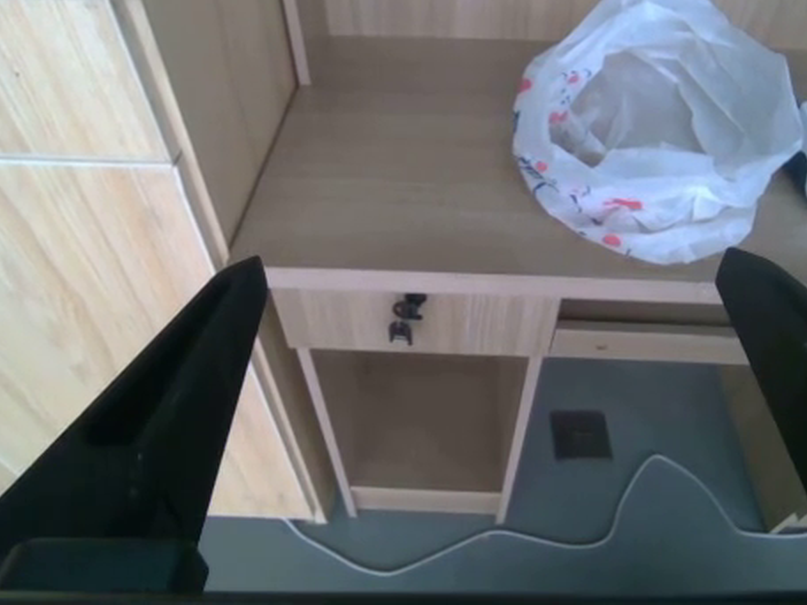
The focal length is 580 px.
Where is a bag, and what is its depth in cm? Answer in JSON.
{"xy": [657, 121], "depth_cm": 67.4}
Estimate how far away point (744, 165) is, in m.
0.529
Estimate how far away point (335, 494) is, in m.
1.064
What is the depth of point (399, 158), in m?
0.638
